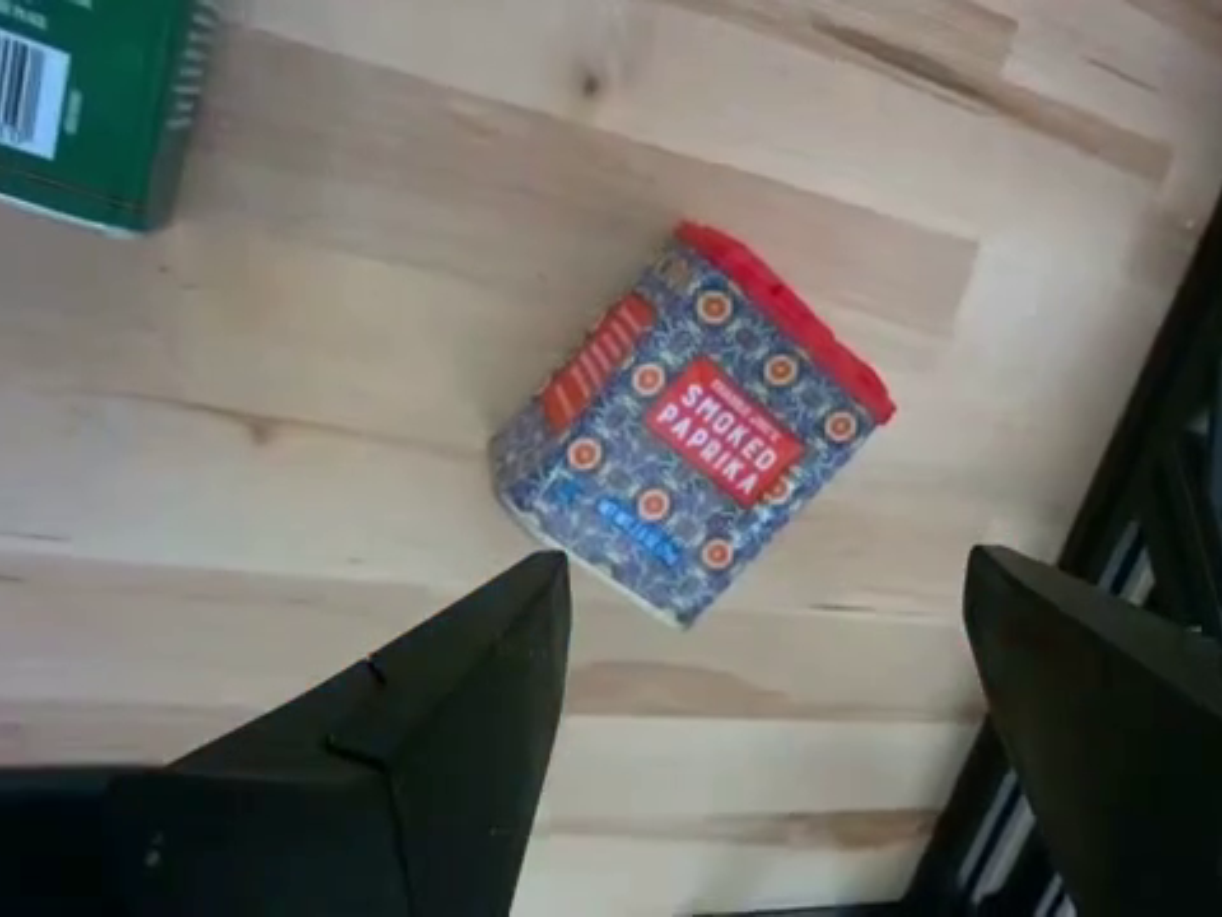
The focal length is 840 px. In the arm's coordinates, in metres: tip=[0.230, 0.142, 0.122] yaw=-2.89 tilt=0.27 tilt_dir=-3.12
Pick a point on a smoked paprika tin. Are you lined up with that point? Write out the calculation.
Smoked paprika tin: pixel (691, 452)
Spot straight below the gripper: (652, 375)
Offset right in the image ≈ 0.008 m
Offset up in the image ≈ -0.020 m
Image right, in the arm's axes = (cos(yaw), sin(yaw)) = (cos(-2.89), sin(-2.89)) = (-0.969, -0.249)
Image up, in the arm's axes = (-sin(yaw), cos(yaw)) = (0.249, -0.969)
Move = offset right × image right + offset up × image up = 0.008 × (-0.969, -0.249) + (-0.020) × (0.249, -0.969) = (-0.013, 0.017) m
Target = tip + move = (0.230, 0.142) + (-0.013, 0.017) = (0.217, 0.159) m
Distance to move = √((-0.013)² + 0.017²) = 0.021 m
Lined up (within 0.02 m)? 0.021 ≥ 0.02, so no
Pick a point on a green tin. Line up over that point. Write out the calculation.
Green tin: pixel (39, 90)
Spot straight below the gripper: (652, 375)
Offset right in the image ≈ -0.108 m
Offset up in the image ≈ 0.060 m
Image right, in the arm's axes = (cos(yaw), sin(yaw)) = (cos(-2.89), sin(-2.89)) = (-0.969, -0.249)
Image up, in the arm's axes = (-sin(yaw), cos(yaw)) = (0.249, -0.969)
Move = offset right × image right + offset up × image up = -0.108 × (-0.969, -0.249) + 0.060 × (0.249, -0.969) = (0.120, -0.031) m
Target = tip + move = (0.230, 0.142) + (0.120, -0.031) = (0.350, 0.111) m
Distance to move = √(0.120² + (-0.031)²) = 0.124 m
Lined up already (within 0.02 m)? 0.124 ≥ 0.02, so no
